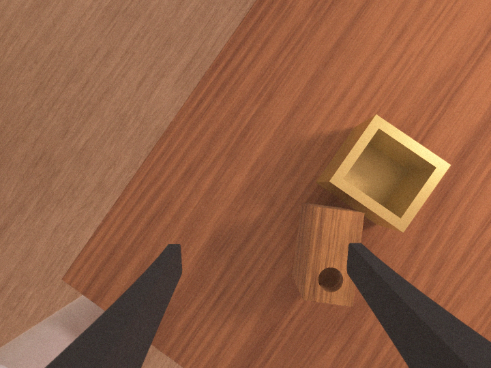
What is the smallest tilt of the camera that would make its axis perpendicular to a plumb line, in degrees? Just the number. 89
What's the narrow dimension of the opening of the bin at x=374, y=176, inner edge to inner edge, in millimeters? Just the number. 55
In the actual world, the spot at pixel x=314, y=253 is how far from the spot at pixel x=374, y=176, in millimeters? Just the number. 113
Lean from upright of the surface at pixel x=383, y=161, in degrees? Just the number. 90
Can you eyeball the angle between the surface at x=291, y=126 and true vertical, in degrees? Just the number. 90
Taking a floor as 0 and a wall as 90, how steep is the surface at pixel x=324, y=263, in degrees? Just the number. 0
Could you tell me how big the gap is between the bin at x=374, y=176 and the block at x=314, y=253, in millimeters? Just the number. 7
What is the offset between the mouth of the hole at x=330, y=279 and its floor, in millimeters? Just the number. 20
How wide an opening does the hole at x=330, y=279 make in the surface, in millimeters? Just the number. 21
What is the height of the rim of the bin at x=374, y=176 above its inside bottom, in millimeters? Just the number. 40
